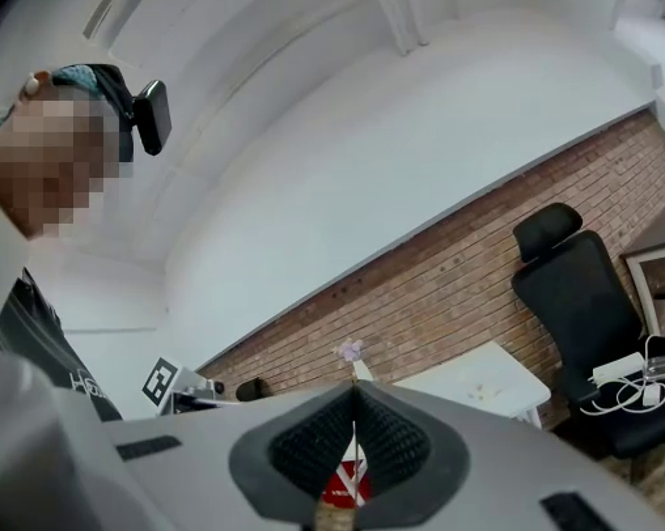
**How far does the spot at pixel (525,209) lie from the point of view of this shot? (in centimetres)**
77.4 cm

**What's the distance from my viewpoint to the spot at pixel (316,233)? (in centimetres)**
125.0 cm

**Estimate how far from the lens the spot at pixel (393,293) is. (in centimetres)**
108.5 cm

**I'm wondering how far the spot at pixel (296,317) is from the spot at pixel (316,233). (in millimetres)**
619 mm

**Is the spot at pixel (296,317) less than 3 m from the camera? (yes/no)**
yes

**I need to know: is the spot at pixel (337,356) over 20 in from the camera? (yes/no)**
yes

